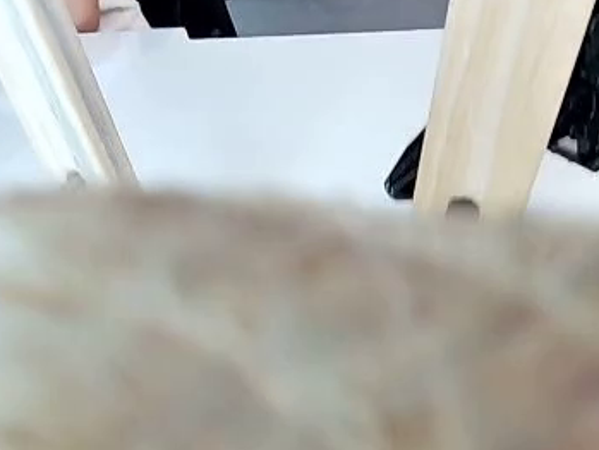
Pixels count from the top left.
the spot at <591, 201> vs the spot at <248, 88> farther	The spot at <248, 88>.
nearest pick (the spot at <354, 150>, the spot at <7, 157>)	The spot at <354, 150>.
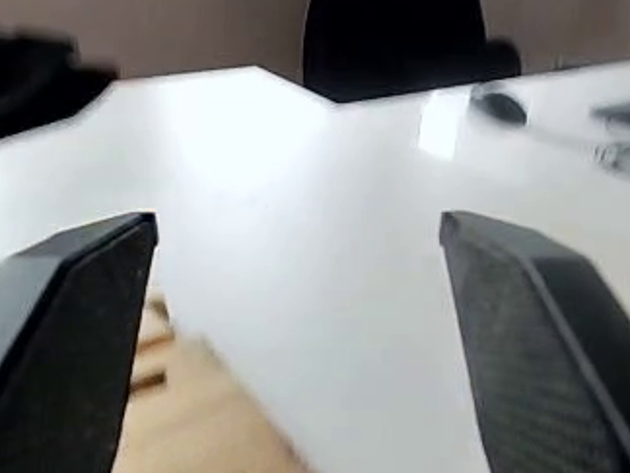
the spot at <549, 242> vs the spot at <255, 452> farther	The spot at <255, 452>.
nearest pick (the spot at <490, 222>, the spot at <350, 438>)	The spot at <490, 222>.
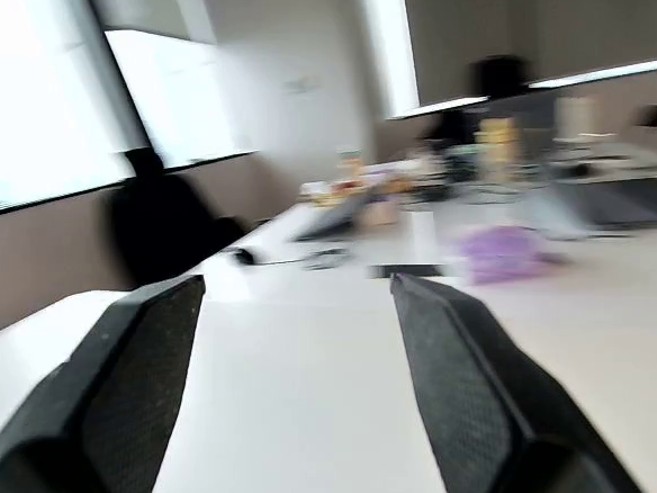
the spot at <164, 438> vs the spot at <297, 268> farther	The spot at <297, 268>.
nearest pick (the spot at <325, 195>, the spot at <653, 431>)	The spot at <653, 431>.
